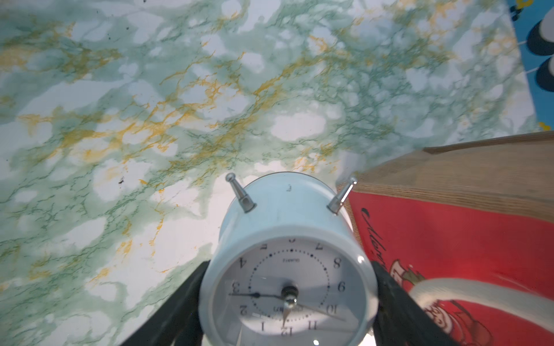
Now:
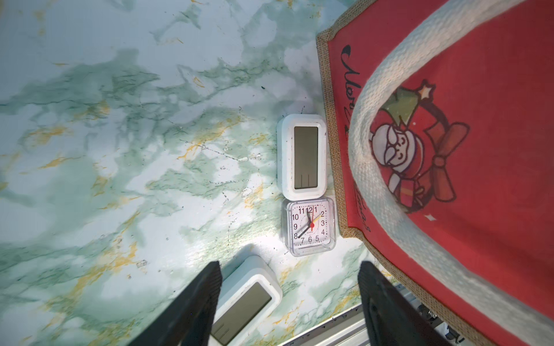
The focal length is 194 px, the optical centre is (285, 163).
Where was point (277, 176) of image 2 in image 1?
hidden
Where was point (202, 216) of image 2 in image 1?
out of view
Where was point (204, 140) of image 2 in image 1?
hidden
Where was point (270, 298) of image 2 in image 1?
out of view
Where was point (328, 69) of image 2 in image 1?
[349, 209]
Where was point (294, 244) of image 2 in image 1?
out of view
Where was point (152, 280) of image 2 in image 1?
out of view
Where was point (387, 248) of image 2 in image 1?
out of view
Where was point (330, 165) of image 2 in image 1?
hidden
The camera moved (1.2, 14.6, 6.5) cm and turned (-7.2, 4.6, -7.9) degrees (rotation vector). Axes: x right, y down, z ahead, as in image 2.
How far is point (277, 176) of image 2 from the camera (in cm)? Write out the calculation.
Match in image 1: hidden, so can't triangulate
Depth ≈ 23.1 cm
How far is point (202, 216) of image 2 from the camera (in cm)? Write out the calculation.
Match in image 1: out of view, so can't triangulate
Depth ≈ 21.1 cm
